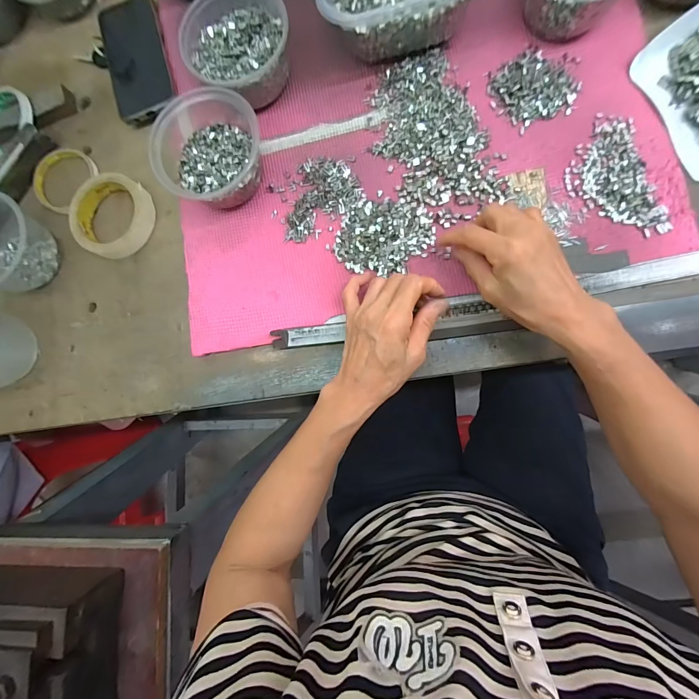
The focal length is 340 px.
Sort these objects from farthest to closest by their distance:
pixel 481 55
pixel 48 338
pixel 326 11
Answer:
pixel 48 338, pixel 481 55, pixel 326 11

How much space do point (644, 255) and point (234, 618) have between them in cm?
48.1

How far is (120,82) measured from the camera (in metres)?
0.54

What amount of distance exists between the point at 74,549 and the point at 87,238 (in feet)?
1.28

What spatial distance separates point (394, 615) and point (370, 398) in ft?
0.52

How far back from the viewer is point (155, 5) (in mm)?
439

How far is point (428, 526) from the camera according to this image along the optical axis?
0.39 meters

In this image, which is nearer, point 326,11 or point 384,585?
point 384,585

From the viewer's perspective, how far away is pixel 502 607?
246 mm

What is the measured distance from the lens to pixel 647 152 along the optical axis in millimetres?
342

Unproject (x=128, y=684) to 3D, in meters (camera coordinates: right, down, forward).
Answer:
(-0.262, 0.397, 0.404)

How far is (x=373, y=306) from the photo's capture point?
0.30 meters

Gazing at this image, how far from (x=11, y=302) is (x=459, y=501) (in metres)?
0.62

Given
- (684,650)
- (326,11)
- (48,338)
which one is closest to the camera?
(684,650)

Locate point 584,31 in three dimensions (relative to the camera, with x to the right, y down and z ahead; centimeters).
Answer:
(24.6, -33.3, 35.7)

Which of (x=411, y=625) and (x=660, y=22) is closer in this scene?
(x=411, y=625)

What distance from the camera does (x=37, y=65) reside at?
46.9cm

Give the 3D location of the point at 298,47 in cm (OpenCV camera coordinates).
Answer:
(-6.1, -36.2, 40.9)

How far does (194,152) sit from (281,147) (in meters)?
0.10

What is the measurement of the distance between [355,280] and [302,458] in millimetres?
180

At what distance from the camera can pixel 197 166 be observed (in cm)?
37.1

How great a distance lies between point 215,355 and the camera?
1.285ft
